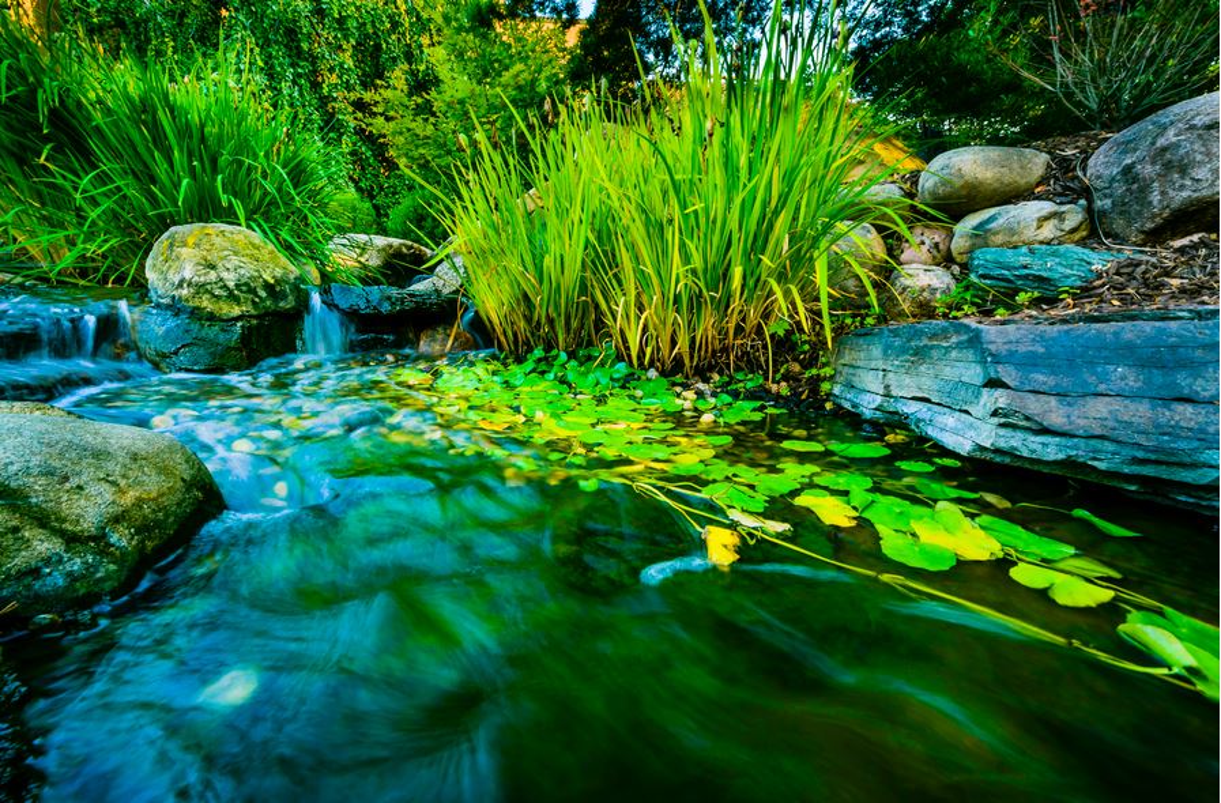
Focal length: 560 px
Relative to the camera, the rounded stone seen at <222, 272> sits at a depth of 139.5 cm.
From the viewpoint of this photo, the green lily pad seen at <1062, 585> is 56.1 cm away.
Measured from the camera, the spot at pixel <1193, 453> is 65.3 cm away.
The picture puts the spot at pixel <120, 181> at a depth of 152.1 cm.
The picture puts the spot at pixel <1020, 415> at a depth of 75.1 cm.
